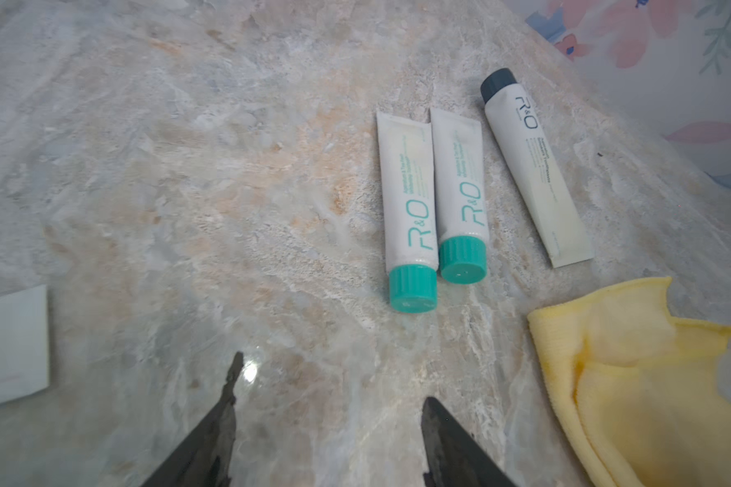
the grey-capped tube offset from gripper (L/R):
right: 17 centimetres
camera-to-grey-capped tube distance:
23 centimetres
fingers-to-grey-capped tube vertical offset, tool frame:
up: 4 centimetres
